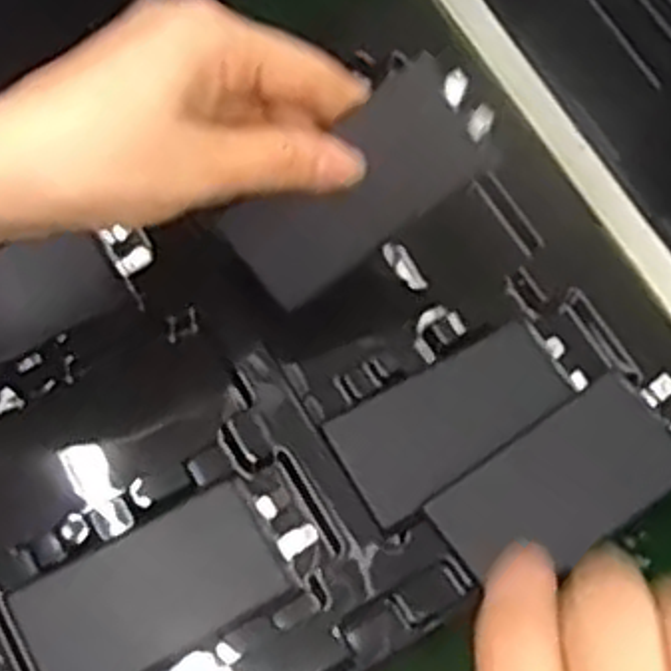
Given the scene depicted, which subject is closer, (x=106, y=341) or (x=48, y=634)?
(x=48, y=634)

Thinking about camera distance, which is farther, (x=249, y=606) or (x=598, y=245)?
(x=598, y=245)

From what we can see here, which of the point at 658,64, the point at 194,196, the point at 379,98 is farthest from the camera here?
the point at 658,64

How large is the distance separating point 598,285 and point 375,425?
97 mm

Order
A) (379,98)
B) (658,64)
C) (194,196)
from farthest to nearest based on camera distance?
(658,64), (379,98), (194,196)

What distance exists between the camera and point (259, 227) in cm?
39.1

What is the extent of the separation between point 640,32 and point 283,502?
0.206 m

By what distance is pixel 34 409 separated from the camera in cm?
39.7

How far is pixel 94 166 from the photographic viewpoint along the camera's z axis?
0.322 metres

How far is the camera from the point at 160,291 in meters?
0.420

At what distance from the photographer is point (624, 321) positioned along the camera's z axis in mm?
418

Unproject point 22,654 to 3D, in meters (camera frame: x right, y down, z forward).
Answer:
(-0.097, 0.099, 0.360)

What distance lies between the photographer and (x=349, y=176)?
1.220ft

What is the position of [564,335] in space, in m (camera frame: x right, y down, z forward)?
(0.081, 0.000, 0.420)

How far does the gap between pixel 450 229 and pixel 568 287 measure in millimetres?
47

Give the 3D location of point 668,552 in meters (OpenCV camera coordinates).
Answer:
(0.112, 0.073, 0.402)

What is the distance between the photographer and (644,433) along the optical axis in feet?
1.301

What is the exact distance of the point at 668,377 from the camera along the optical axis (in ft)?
1.326

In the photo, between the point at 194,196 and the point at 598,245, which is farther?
the point at 598,245

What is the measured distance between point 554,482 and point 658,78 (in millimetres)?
150

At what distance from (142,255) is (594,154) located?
0.186 m

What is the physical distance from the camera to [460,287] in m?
0.420

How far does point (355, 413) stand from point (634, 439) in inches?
3.67
